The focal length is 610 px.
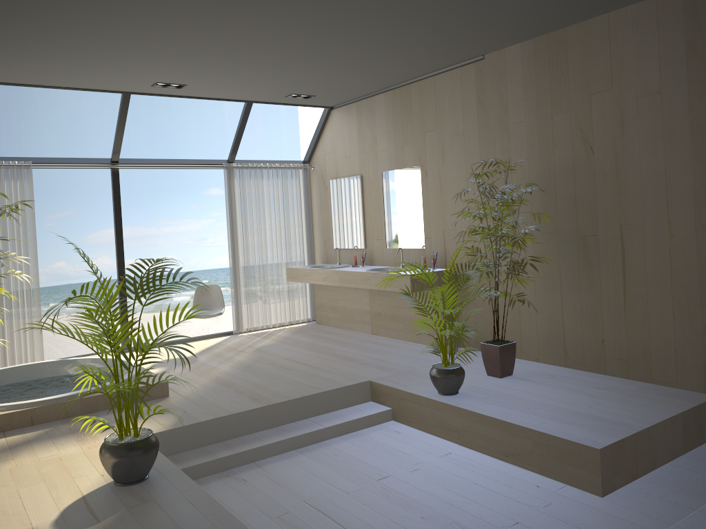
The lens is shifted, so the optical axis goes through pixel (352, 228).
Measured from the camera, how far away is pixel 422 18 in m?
4.46

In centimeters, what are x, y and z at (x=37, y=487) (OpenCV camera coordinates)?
(-166, 137, 322)

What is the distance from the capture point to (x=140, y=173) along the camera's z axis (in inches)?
660

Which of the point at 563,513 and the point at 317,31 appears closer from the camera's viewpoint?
the point at 563,513

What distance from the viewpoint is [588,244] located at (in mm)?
4801

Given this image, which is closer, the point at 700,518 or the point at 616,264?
the point at 700,518

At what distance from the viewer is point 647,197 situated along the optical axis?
440cm

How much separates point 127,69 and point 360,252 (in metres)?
3.31

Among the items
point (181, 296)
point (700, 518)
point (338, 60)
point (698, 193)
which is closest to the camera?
point (700, 518)

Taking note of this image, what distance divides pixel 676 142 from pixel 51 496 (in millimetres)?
4380

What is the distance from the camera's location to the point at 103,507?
2926 millimetres

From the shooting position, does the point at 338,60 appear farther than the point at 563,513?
Yes

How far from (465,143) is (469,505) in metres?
3.45

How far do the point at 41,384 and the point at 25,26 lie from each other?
3099 millimetres

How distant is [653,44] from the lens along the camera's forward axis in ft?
14.1

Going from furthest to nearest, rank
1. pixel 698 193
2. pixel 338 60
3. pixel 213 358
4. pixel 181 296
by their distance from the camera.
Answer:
pixel 181 296 > pixel 213 358 > pixel 338 60 > pixel 698 193

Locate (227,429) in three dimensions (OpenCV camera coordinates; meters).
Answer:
(-0.87, 1.41, 4.26)

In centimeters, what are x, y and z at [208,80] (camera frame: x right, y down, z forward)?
(-141, -143, 594)

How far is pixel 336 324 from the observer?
24.9 ft

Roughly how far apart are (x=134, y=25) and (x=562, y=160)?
341cm

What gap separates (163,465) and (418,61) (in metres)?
4.01

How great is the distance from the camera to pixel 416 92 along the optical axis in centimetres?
636

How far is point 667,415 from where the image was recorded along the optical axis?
3.75m
